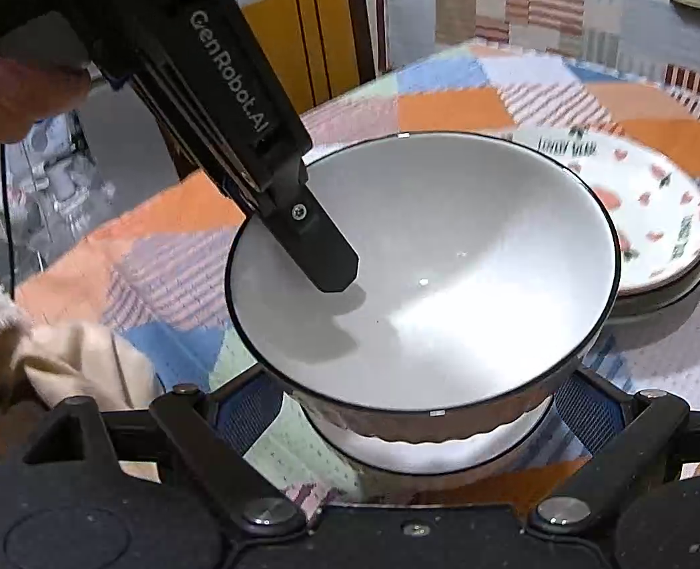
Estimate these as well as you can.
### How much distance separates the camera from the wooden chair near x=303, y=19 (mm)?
It's about 720 mm away.

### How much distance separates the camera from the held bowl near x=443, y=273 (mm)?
It's about 169 mm away.

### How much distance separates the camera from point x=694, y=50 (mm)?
It's about 968 mm away.

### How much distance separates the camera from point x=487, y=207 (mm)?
It's about 169 mm away.

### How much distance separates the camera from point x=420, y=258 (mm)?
It's about 174 mm away.

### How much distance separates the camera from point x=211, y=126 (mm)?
It's about 106 mm away.

